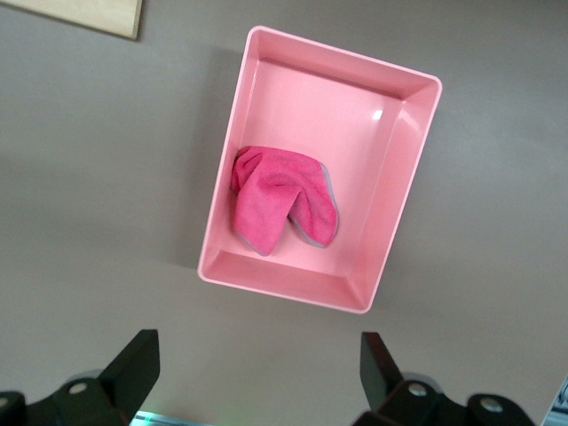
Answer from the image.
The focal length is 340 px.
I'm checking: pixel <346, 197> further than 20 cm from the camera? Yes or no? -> Yes.
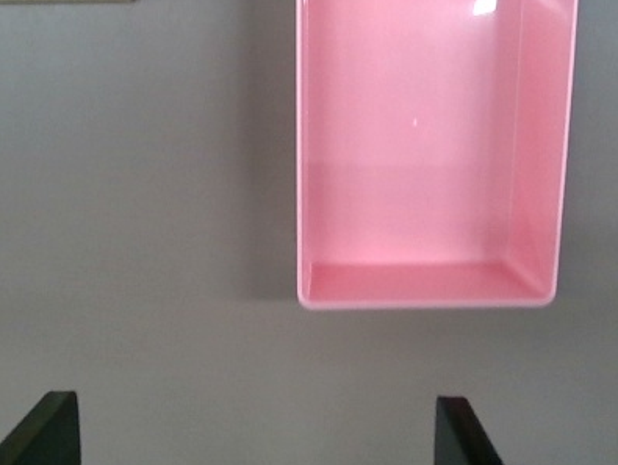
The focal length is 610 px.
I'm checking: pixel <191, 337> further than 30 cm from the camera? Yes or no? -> Yes.
